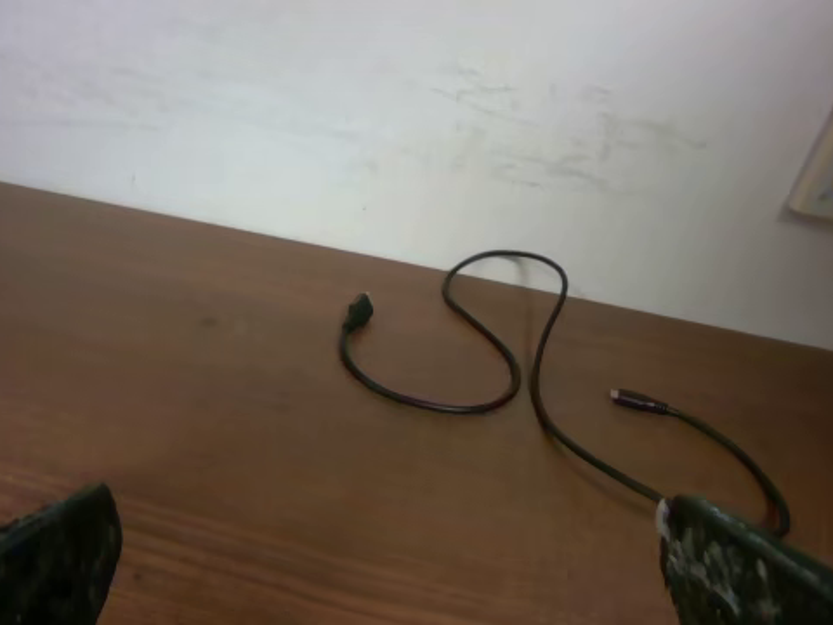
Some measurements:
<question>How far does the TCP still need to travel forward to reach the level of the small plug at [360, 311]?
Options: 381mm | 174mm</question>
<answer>381mm</answer>
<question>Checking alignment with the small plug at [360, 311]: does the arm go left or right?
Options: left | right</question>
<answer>left</answer>
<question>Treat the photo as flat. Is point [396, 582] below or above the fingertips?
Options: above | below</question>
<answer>below</answer>
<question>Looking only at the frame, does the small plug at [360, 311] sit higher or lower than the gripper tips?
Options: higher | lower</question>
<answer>higher</answer>
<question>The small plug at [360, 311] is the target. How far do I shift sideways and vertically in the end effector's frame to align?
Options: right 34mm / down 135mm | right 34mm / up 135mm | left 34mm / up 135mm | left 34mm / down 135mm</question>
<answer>left 34mm / down 135mm</answer>
